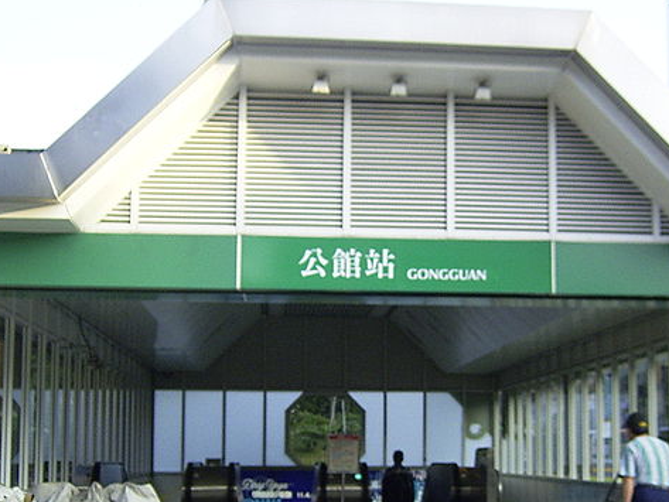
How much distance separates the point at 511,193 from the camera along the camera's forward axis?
10710mm

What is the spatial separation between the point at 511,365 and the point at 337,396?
3.30 metres

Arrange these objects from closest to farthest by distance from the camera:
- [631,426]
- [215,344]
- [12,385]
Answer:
[631,426]
[12,385]
[215,344]

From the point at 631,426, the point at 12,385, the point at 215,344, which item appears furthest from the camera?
the point at 215,344

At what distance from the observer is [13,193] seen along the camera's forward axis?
9647 mm

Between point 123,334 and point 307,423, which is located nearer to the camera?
point 123,334

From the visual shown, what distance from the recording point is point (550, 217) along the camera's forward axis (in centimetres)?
1066

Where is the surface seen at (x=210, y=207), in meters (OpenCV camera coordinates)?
(-1.03, -0.36, 10.49)

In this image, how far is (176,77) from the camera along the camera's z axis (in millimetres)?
9593

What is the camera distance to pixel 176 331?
1754 cm

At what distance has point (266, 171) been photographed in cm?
1058

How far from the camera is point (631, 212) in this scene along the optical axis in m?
10.8

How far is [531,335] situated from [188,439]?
785 cm

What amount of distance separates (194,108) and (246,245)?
1.19 metres

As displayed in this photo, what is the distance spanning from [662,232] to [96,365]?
9.63m

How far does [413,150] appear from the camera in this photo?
10.7 meters

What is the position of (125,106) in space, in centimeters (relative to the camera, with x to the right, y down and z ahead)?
(-157, -108, 956)

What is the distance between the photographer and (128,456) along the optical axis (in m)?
21.0

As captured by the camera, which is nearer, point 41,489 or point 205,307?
point 41,489

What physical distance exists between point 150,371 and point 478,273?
1381 centimetres

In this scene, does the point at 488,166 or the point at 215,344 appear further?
the point at 215,344

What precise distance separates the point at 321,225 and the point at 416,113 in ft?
4.24

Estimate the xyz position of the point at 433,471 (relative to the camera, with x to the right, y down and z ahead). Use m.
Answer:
(1.53, 3.41, 19.07)
